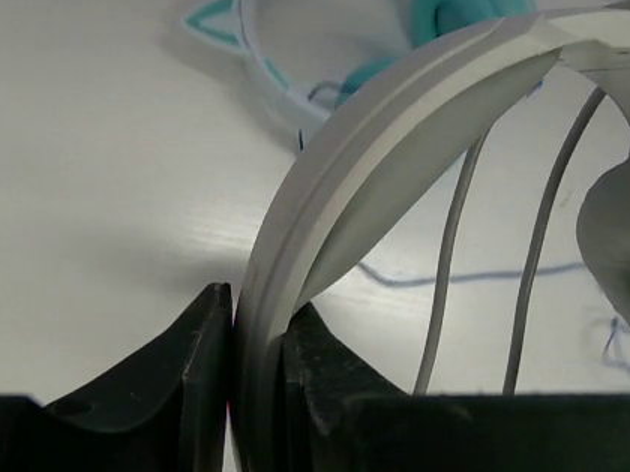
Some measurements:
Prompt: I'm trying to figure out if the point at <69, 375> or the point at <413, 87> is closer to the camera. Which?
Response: The point at <413, 87>.

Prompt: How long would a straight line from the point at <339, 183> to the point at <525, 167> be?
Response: About 36.3 cm.

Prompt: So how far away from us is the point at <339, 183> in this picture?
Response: Around 11.2 cm.

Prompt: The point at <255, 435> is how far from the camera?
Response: The depth is 11.6 cm.

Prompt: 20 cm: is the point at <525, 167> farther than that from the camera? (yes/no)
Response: yes

